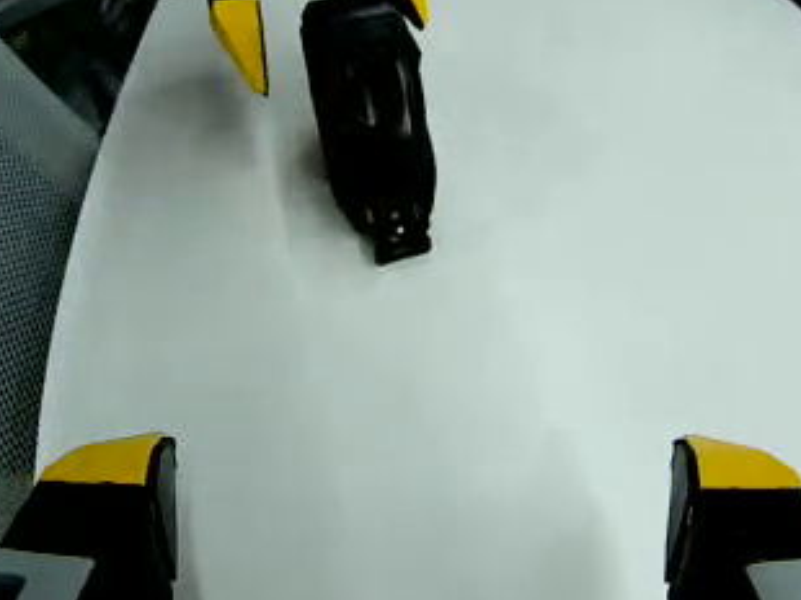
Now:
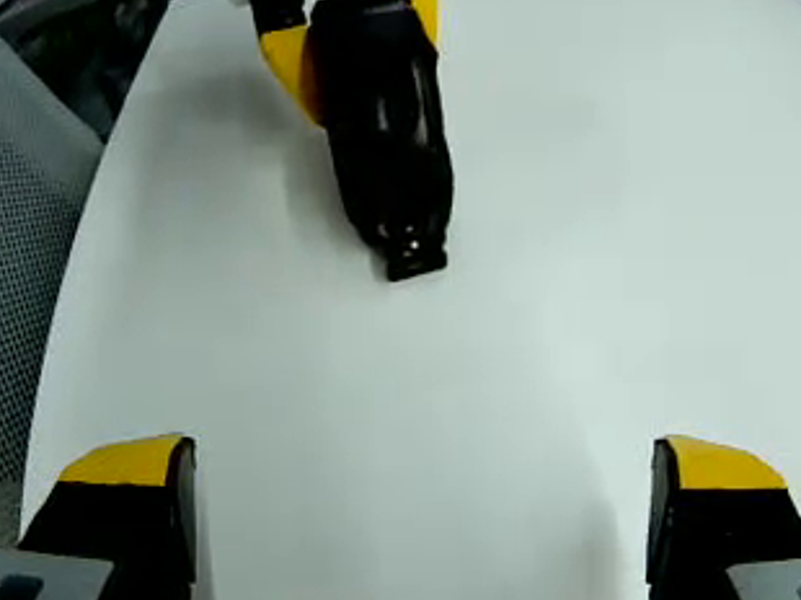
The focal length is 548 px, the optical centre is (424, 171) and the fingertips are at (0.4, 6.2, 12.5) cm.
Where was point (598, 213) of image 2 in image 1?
[575, 203]
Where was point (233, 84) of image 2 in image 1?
[226, 81]
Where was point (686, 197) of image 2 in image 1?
[660, 188]
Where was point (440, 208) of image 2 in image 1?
[424, 196]
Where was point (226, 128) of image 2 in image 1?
[219, 123]
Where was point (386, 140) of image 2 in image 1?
[372, 133]
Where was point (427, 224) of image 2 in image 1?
[412, 211]
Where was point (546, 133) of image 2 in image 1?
[527, 126]
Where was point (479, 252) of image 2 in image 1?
[462, 239]
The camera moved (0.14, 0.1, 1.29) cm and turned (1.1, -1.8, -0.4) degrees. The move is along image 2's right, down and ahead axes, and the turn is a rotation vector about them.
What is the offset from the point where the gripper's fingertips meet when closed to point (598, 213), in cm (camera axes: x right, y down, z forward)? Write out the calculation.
Same point in image 1: (575, 203)
Lens distortion: small
Without the rotation = (575, 203) rotated by (-1.1, 1.8, 0.4) degrees = (594, 215)
Shift in x = 594 - 598 = -4 px, too small to triangulate
Depth ≈ 22.6 cm
Right of the camera ≈ 7.4 cm
Down from the camera ≈ 1.8 cm
Offset = (right, down, depth) - fingertips = (7.4, 1.8, 22.6) - (0.4, 6.2, 12.5) = (7.0, -4.4, 10.1) cm
Between the fingers? no
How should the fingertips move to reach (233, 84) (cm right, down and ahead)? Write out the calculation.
Same point in image 1: (226, 81)
Lens distortion: too large to triangulate
Depth ≈ 33.3 cm
Right of the camera ≈ -12.2 cm
Down from the camera ≈ -5.6 cm
Offset = (right, down, depth) - fingertips = (-12.2, -5.6, 33.3) - (0.4, 6.2, 12.5) = (-12.6, -11.8, 20.8) cm
Between the fingers? no
